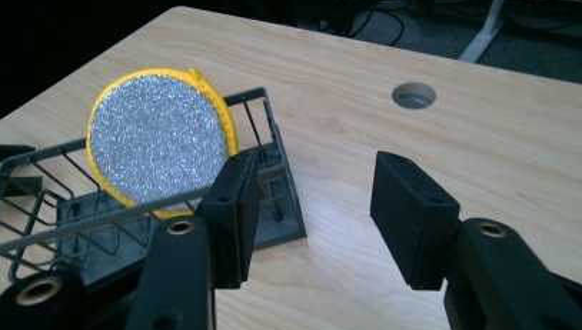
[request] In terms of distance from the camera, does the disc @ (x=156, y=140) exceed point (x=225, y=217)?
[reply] Yes.
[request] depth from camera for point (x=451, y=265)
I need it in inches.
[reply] 2.9
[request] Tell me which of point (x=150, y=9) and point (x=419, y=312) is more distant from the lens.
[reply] point (x=150, y=9)
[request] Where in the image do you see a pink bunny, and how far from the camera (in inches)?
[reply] Not in view.
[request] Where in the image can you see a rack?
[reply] (x=286, y=226)
